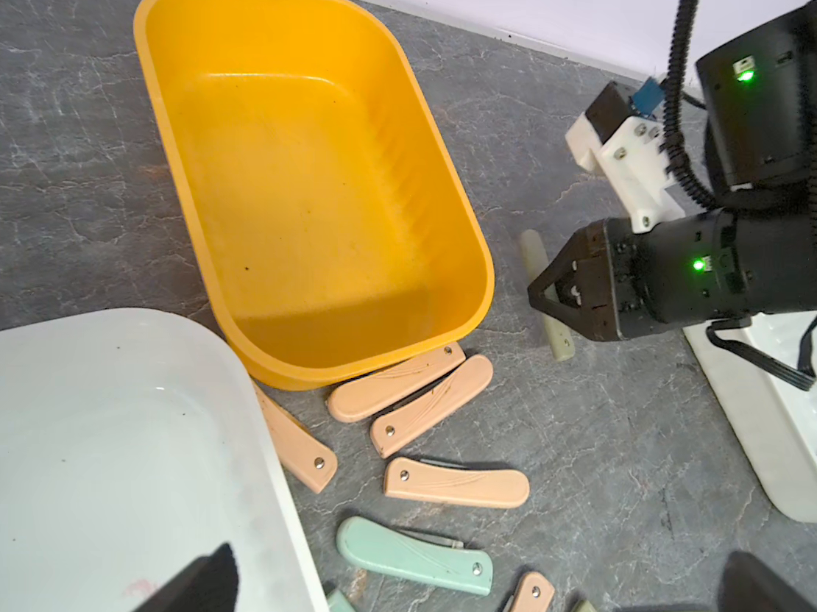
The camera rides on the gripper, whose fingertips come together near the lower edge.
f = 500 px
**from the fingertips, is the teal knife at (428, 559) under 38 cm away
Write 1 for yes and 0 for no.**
1

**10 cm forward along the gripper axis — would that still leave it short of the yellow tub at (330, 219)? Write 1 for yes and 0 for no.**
1

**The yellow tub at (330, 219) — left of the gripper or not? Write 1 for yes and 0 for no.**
1

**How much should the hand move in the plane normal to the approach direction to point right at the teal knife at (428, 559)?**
left by 1.9 cm / down by 16.7 cm

